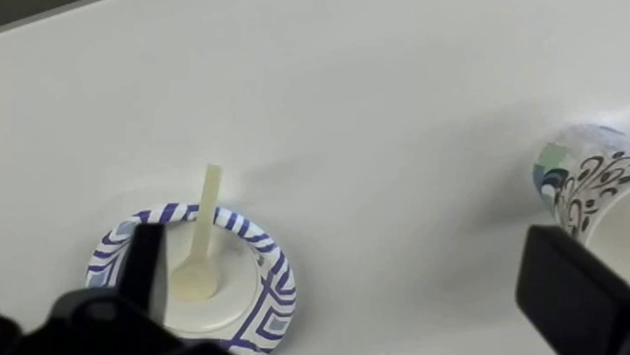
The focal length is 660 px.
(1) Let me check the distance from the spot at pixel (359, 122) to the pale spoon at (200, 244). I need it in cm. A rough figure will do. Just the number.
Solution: 14
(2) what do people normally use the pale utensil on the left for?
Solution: scooping and eating food
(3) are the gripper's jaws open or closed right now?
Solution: the jaws are spread wide open.
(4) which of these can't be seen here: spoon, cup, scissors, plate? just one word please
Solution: scissors
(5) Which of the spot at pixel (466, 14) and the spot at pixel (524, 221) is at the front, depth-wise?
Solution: spot at pixel (466, 14)
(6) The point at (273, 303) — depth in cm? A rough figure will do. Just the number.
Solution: 48
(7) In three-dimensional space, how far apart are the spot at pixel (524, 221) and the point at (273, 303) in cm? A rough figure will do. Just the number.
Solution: 19
